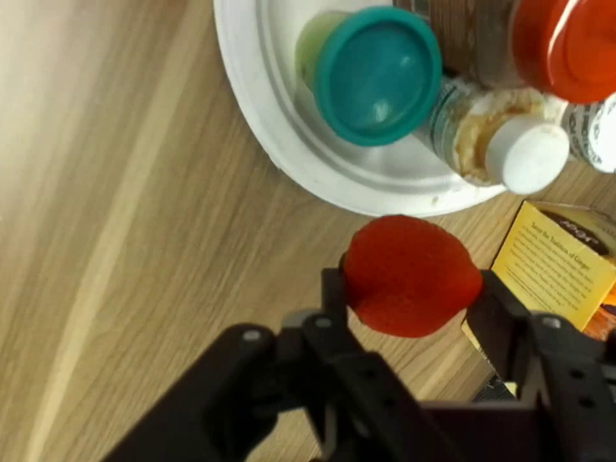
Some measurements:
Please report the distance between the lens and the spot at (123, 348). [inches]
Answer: It's 11in away.
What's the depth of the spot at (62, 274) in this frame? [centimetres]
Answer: Depth: 25cm.
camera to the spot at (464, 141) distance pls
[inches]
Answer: It's 7in away.
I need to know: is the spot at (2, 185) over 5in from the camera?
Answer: Yes.
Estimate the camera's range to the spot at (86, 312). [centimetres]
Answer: I'd say 27cm.
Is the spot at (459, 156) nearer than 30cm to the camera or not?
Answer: Yes.
